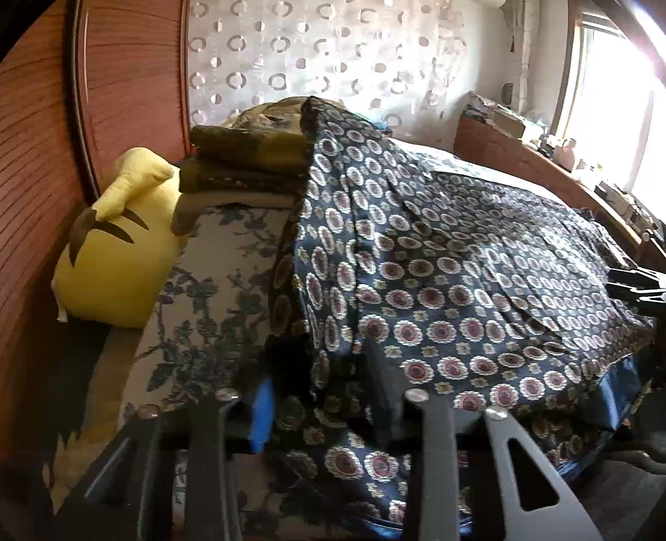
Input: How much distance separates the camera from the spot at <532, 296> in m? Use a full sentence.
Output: The photo places the spot at <532, 296> at a depth of 0.158 m.
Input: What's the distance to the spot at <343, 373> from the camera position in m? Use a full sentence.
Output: Relative to the camera, the spot at <343, 373> sits at a depth of 0.106 m.
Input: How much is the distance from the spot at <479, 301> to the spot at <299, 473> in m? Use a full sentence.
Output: A string stretched from the spot at <479, 301> to the spot at <299, 473> would measure 0.134 m.
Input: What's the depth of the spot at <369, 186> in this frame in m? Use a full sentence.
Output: The range from the camera to the spot at <369, 186> is 0.187 m.
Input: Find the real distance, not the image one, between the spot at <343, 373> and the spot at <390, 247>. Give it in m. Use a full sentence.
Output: The distance separating the spot at <343, 373> and the spot at <390, 247> is roughly 0.089 m.
